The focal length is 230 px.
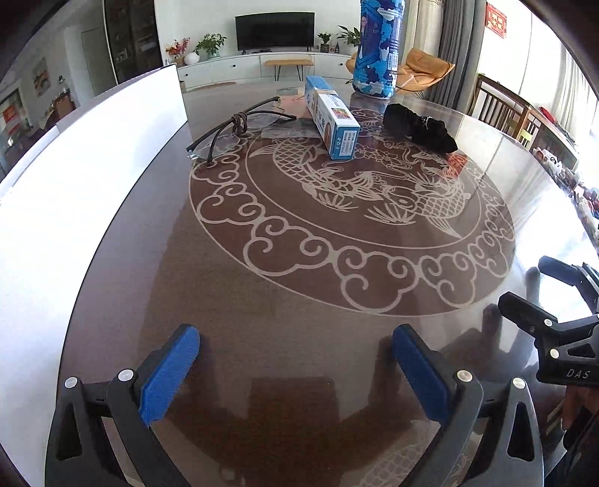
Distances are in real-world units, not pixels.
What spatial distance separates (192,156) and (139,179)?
0.068m

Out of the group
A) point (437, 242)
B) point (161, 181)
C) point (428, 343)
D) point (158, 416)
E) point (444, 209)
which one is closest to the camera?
point (158, 416)

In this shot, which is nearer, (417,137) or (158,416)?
(158,416)

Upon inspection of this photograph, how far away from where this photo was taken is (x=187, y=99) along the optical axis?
0.382 m

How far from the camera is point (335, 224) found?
0.534 ft

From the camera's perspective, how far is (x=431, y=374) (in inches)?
2.72

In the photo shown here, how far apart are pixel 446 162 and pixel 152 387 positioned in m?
0.344

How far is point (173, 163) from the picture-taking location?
0.218m

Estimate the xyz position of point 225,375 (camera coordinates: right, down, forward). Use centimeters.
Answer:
(-3.5, 6.0, 10.6)

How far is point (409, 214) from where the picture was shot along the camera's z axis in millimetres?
170

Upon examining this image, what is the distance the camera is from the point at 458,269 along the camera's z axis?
14.1 centimetres

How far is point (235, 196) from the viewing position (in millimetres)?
180

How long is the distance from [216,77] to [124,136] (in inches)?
112.84

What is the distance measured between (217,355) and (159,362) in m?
0.040

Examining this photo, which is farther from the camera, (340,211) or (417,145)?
(417,145)

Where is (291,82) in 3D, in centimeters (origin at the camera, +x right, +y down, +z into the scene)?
(-0.2, -40.1, 40.8)

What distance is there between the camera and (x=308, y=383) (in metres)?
0.104

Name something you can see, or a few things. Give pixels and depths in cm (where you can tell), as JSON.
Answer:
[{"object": "white box", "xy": [93, 157]}, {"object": "table", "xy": [299, 300], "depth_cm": 13.0}, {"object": "blue-and-white carton", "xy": [331, 116], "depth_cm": 18.5}, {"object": "glasses", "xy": [239, 127]}]
